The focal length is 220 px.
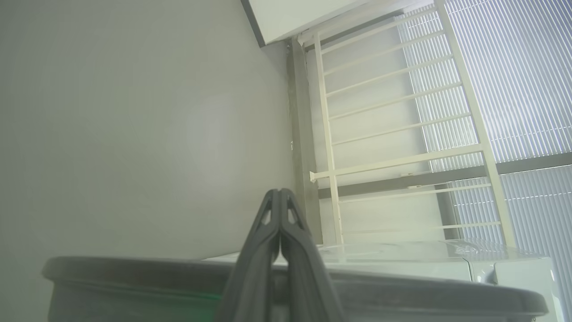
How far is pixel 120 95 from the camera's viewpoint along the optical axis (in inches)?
20.88

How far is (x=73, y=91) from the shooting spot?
1.470 feet

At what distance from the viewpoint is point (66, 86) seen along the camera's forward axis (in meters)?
0.439

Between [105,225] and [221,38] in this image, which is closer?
[105,225]

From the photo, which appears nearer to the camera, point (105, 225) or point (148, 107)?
point (105, 225)

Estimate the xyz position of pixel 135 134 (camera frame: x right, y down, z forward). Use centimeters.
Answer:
(-38.4, -5.8, 54.6)

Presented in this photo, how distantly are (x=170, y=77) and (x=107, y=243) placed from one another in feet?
1.583

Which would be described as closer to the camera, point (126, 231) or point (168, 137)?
point (126, 231)

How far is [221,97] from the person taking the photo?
84.7 cm

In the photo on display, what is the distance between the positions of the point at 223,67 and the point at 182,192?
1.810 feet

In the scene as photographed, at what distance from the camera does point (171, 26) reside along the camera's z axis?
710mm

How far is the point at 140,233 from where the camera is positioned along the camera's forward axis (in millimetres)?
512

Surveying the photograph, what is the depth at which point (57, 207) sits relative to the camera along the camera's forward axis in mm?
392

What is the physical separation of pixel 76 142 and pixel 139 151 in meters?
0.127

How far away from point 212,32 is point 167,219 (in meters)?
0.748

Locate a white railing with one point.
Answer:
(393, 125)

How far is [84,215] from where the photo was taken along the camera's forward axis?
0.425m

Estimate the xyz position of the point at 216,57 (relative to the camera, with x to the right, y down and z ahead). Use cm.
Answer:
(-28.1, -40.7, 87.1)
